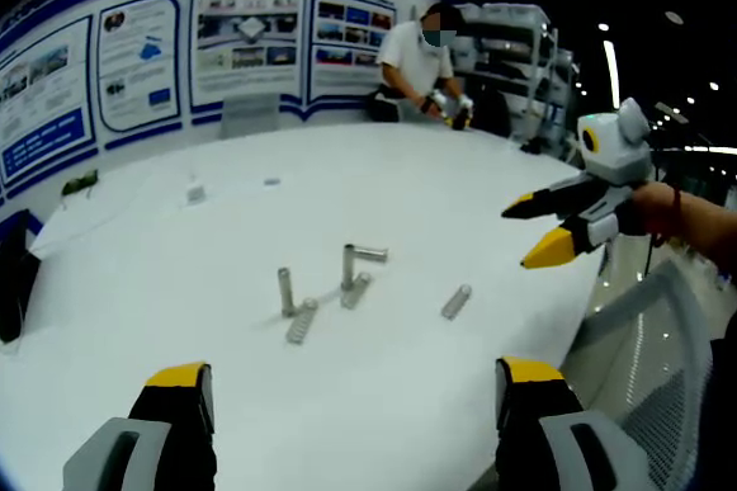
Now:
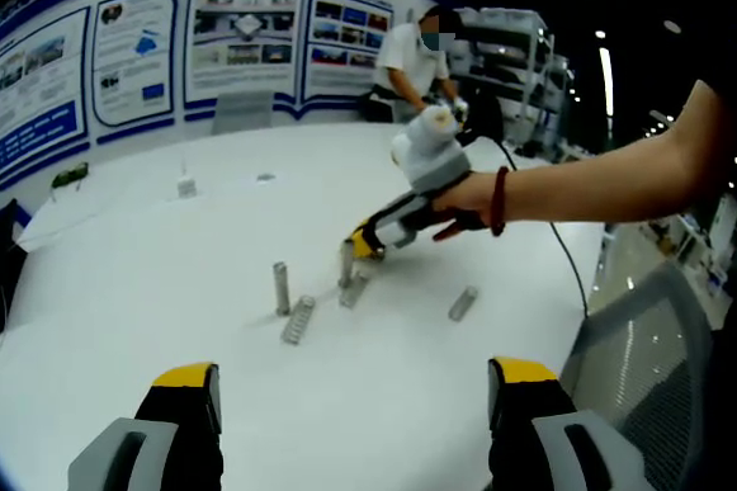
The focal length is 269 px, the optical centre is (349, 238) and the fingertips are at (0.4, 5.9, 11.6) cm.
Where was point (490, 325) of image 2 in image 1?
[485, 322]
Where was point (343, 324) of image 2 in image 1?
[344, 324]
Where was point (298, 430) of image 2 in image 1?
[299, 424]
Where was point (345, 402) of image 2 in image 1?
[344, 398]
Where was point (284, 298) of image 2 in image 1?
[288, 301]
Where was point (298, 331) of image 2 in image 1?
[302, 332]
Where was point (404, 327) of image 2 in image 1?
[402, 327]
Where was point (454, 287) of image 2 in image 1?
[452, 287]
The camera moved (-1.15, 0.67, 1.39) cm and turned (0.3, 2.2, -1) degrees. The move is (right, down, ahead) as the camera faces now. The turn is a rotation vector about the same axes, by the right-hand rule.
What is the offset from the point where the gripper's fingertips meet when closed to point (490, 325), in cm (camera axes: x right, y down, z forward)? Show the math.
Same point in image 1: (485, 322)
Lens distortion: large, but it has little effect on this depth
Corrected for the turn = (485, 322) rotated by (-0.3, -2.2, 1) degrees = (471, 324)
Shift in x = 471 - 490 = -19 px
Pixels from centre = 471 - 349 = 122 px
Depth = (focal length * move right - pixels from centre * move ahead) / shift = (269 * (-1.15) - 122 * 1.39) / (-19) = (-309.35 - 169.58) / (-19) = -478.93 / (-19) = 25.2 cm
Right of the camera ~ 15.3 cm
Down from the camera ~ 9.4 cm
Offset = (right, down, depth) - fingertips = (15.3, 9.4, 25.2) - (0.4, 5.9, 11.6) = (14.9, 3.5, 13.6) cm
Is that point where the fingertips would close? no
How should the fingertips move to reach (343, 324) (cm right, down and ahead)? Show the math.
Same point in image 1: (344, 324)
Lens distortion: small
Corrected for the turn = (344, 324) rotated by (-0.3, -2.2, 1) degrees = (332, 325)
Shift in x = 332 - 343 = -11 px
Pixels from centre = 332 - 349 = -17 px
Depth = (focal length * move right - pixels from centre * move ahead) / shift = (269 * (-1.15) - (-17) * 1.39) / (-11) = (-309.35 - (-23.63)) / (-11) = -285.72 / (-11) = 26.0 cm
Right of the camera ~ -0.6 cm
Down from the camera ~ 8.5 cm
Offset = (right, down, depth) - fingertips = (-0.6, 8.5, 26.0) - (0.4, 5.9, 11.6) = (-1.0, 2.6, 14.4) cm
Is that point where the fingertips would close? no
